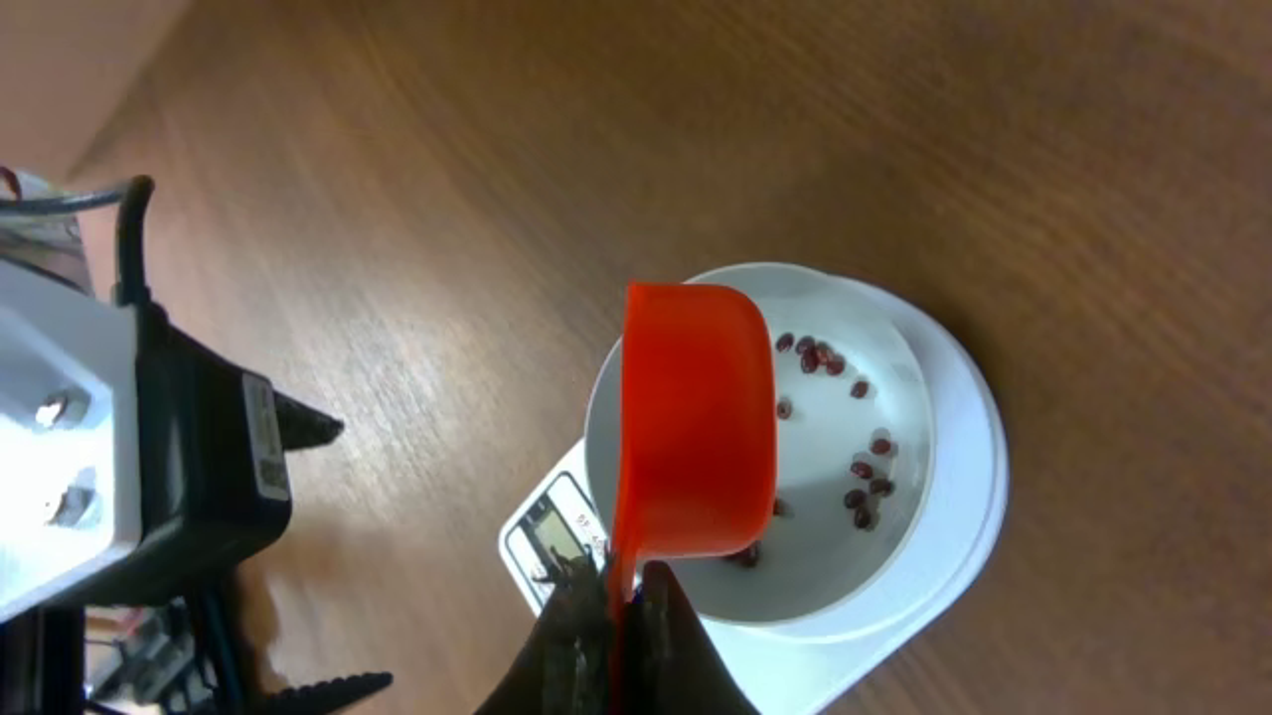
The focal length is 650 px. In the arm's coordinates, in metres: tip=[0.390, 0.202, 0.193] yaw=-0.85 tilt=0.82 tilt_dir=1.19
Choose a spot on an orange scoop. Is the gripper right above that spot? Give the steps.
Orange scoop: at (726, 455)
Where the gripper would land: (814, 567)
Error right in the picture ≈ 0.013 m, after correcting for the viewing angle (in raw pixels, the point is left of the landing spot)
Error up in the picture ≈ 0.021 m
Picture right, in the arm's axes = (cos(yaw), sin(yaw)) = (cos(-0.85), sin(-0.85)) = (0.660, -0.751)
Picture up, in the arm's axes = (-sin(yaw), cos(yaw)) = (0.751, 0.660)
Move = error right · picture right + error up · picture up = 0.013 · (0.660, -0.751) + 0.021 · (0.751, 0.660) = (0.024, 0.004) m
Target = tip + move = (0.390, 0.202) + (0.024, 0.004) = (0.414, 0.206) m
Distance to move = √(0.024² + 0.004²) = 0.024 m
Lined up (within 0.02 m)? 0.024 ≥ 0.02, so no
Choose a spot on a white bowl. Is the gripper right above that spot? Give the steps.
White bowl: at (823, 557)
Where the gripper would land: (814, 567)
Error right in the picture ≈ 0.003 m
Error up in the picture ≈ 0.003 m
Picture right, in the arm's axes = (cos(yaw), sin(yaw)) = (cos(-0.85), sin(-0.85)) = (0.660, -0.751)
Picture up, in the arm's axes = (-sin(yaw), cos(yaw)) = (0.751, 0.660)
Move = error right · picture right + error up · picture up = 0.003 · (0.660, -0.751) + 0.003 · (0.751, 0.660) = (0.004, 0.000) m
Target = tip + move = (0.390, 0.202) + (0.004, 0.000) = (0.394, 0.202) m
Distance to move = √(0.004² + 0.000²) = 0.004 m
Lined up (within 0.02 m)? 0.004 < 0.02, so yes
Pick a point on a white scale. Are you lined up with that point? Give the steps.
White scale: at (792, 674)
Where the gripper would land: (814, 567)
Error right in the picture ≈ -0.019 m
Error up in the picture ≈ -0.041 m
Picture right, in the arm's axes = (cos(yaw), sin(yaw)) = (cos(-0.85), sin(-0.85)) = (0.660, -0.751)
Picture up, in the arm's axes = (-sin(yaw), cos(yaw)) = (0.751, 0.660)
Move = error right · picture right + error up · picture up = -0.019 · (0.660, -0.751) + (-0.041) · (0.751, 0.660) = (-0.043, -0.013) m
Target = tip + move = (0.390, 0.202) + (-0.043, -0.013) = (0.347, 0.189) m
Distance to move = √((-0.043)² + (-0.013)²) = 0.045 m
Lined up (within 0.02 m)? 0.045 ≥ 0.02, so no
